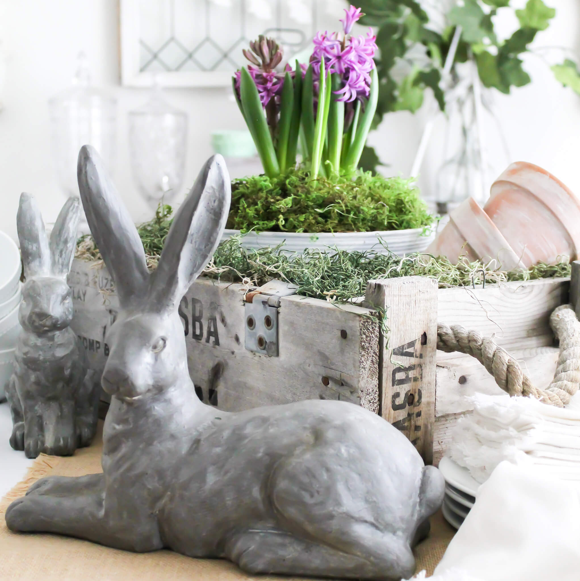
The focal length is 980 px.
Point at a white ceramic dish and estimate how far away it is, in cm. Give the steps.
Pixel: (338, 240)
Opposite edges: (221, 238), (432, 240)
Apparent size = √((432 - 221)² + (240 - 238)²) = 211 px
Physical size ≈ 23.8 cm
Depth = focal length × physical size / apparent size = 980 × 23.8 / 211 = 110.5 cm
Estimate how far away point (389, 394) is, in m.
0.931
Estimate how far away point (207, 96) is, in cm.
181.7
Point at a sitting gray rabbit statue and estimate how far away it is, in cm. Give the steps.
Pixel: (50, 342)
Opposite edges: (31, 196), (52, 454)
Apparent size = √((52 - 31)² + (454 - 196)²) = 259 px
Physical size ≈ 28.0 cm
Depth = focal length × physical size / apparent size = 980 × 28.0 / 259 = 105.9 cm
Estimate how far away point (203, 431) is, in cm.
85.5
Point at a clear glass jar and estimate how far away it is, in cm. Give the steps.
Pixel: (82, 126)
Opposite edges: (74, 195), (84, 55)
Apparent size = √((84 - 74)² + (195 - 55)²) = 140 px
Physical size ≈ 23.4 cm
Depth = focal length × physical size / apparent size = 980 × 23.4 / 140 = 163.8 cm
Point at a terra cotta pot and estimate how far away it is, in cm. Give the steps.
Pixel: (473, 238)
Opposite edges: (446, 226), (521, 263)
Apparent size = √((521 - 446)² + (263 - 226)²) = 84 px
Physical size ≈ 9.5 cm
Depth = focal length × physical size / apparent size = 980 × 9.5 / 84 = 110.8 cm
